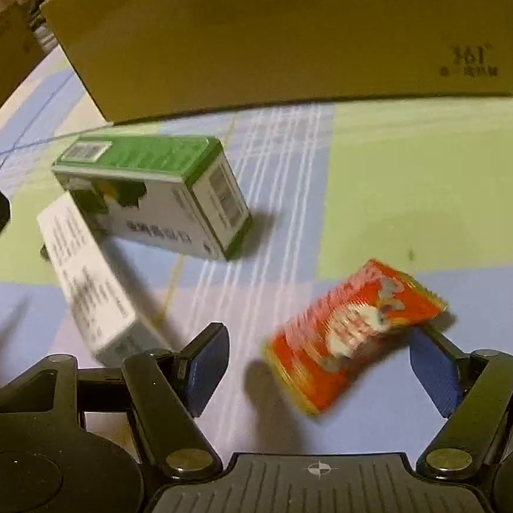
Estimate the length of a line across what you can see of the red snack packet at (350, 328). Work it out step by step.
Actual size ≈ 6.5 cm
Edges: (282, 385), (411, 278)
Size in the image = √((411 - 282)² + (385 - 278)²) = 168 px
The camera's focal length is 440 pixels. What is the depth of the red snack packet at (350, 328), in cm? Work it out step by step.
Depth = focal length · actual size / size in the image = 440 · 6.5 / 168 = 17.0 cm
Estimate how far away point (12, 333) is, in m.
0.222
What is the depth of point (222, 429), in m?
0.162
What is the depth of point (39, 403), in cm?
7.1
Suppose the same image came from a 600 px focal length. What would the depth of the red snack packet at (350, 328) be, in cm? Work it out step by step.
Depth = focal length · actual size / size in the image = 600 · 6.5 / 168 = 23.2 cm
